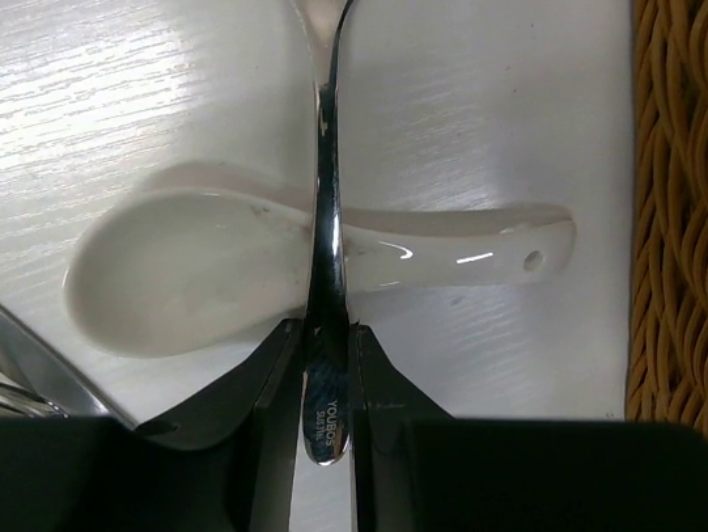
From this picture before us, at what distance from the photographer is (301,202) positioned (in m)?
0.133

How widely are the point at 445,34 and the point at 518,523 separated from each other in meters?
0.119

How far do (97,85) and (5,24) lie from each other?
2.0 centimetres

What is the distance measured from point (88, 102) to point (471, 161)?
96 mm

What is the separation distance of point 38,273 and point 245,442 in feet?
0.307

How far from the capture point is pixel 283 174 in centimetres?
13.1

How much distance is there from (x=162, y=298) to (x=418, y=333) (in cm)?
7.6

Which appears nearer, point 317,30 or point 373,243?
point 317,30

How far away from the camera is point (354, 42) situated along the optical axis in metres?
0.122

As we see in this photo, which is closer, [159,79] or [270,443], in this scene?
[270,443]

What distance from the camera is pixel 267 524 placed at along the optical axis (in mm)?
80

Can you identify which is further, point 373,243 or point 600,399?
point 600,399

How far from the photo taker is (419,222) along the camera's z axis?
0.465 ft

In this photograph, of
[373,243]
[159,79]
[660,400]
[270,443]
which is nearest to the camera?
[270,443]

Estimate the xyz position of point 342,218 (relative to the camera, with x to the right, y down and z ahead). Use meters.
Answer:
(-0.003, -0.013, 0.137)

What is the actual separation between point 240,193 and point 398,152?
4.2 cm

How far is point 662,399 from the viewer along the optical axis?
166 mm

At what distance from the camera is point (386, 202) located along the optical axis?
0.458 ft

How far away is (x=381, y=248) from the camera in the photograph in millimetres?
139

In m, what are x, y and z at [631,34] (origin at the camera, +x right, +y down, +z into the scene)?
(0.072, -0.060, 0.134)

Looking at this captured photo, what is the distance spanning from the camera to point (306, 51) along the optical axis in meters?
0.121

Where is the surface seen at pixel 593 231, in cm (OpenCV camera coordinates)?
(7.2, -1.0, 15.7)

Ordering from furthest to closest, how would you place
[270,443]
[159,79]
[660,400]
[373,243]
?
[660,400] → [373,243] → [159,79] → [270,443]
